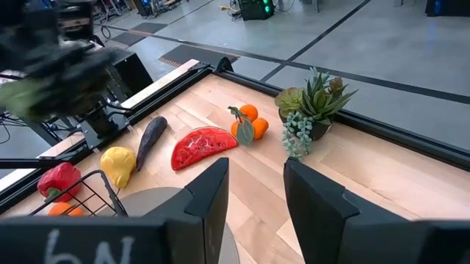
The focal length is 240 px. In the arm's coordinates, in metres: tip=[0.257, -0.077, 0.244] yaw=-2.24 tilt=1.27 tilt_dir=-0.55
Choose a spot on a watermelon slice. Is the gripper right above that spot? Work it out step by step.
Watermelon slice: pixel (204, 145)
Going straight down, the gripper lands: below the picture
Error right in the picture ≈ -0.166 m
Error up in the picture ≈ 0.302 m
Picture right, in the arm's axes = (cos(yaw), sin(yaw)) = (cos(-2.24), sin(-2.24)) = (-0.620, -0.784)
Picture up, in the arm's axes = (-sin(yaw), cos(yaw)) = (0.784, -0.620)
Move = error right × picture right + error up × picture up = -0.166 × (-0.620, -0.784) + 0.302 × (0.784, -0.620) = (0.340, -0.057) m
Goal = tip + move = (0.257, -0.077) + (0.340, -0.057) = (0.597, -0.134) m
Length of the move = √(0.340² + (-0.057)²) = 0.345 m
Lined up (within 0.02 m)? 0.345 ≥ 0.02, so no
